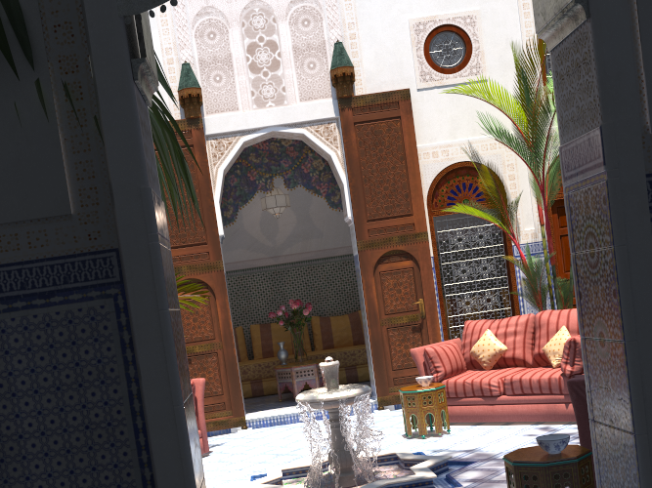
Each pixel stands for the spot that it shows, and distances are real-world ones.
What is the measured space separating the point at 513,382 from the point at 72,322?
12.5 feet

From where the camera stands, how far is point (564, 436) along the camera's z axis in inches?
121

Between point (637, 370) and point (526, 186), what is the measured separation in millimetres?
5202

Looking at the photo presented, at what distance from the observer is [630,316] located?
2089 millimetres

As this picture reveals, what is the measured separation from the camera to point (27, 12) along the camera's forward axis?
231cm

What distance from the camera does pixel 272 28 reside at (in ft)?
23.2

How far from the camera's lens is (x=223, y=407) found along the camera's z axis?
676 centimetres

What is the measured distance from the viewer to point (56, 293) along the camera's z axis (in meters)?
2.26

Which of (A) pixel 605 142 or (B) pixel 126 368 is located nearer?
(A) pixel 605 142

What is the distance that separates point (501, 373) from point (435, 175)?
1967 millimetres

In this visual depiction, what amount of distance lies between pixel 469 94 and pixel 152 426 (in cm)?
498

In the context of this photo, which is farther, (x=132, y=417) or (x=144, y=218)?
(x=132, y=417)

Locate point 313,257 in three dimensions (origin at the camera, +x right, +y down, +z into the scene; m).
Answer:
(-0.14, 0.15, 9.29)

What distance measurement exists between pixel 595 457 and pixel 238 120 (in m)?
5.10

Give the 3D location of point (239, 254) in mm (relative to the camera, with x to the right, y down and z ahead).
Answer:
(-933, 113, 9225)

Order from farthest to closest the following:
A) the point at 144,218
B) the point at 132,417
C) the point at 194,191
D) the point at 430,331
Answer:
1. the point at 430,331
2. the point at 194,191
3. the point at 132,417
4. the point at 144,218

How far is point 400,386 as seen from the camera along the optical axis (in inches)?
271

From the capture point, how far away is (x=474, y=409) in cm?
570

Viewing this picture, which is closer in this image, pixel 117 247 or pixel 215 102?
pixel 117 247

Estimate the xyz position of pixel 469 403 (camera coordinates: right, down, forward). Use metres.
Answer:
(0.97, 1.07, 5.73)

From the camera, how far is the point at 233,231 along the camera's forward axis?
30.3 feet

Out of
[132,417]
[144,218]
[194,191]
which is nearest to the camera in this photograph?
[144,218]

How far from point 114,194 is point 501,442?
3.59 m
